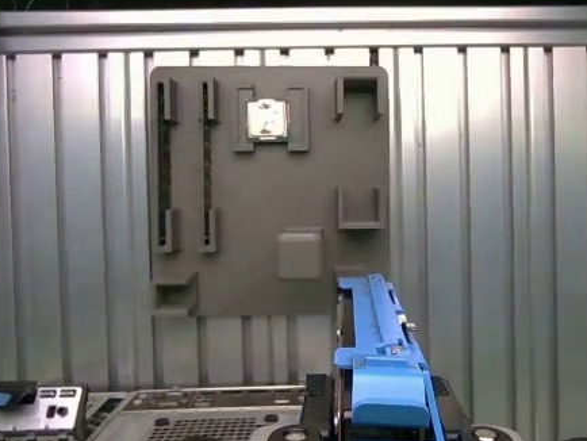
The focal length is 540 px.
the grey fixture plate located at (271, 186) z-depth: 46.7 centimeters
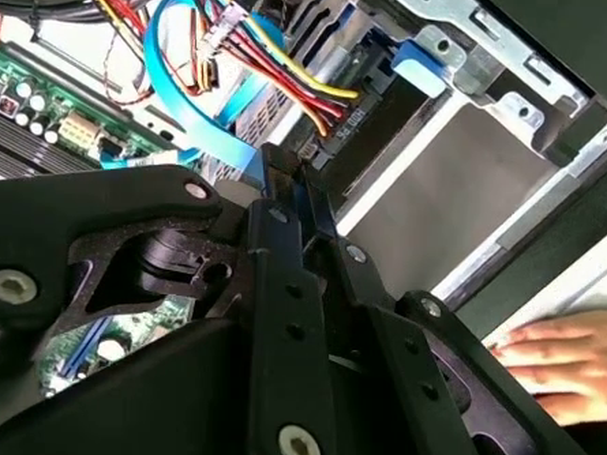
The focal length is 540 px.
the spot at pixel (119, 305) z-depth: 10.1 centimeters
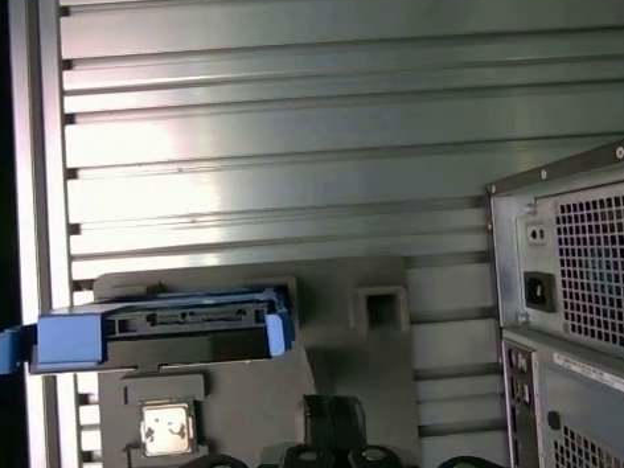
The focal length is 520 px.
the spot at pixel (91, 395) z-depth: 36.4 centimeters
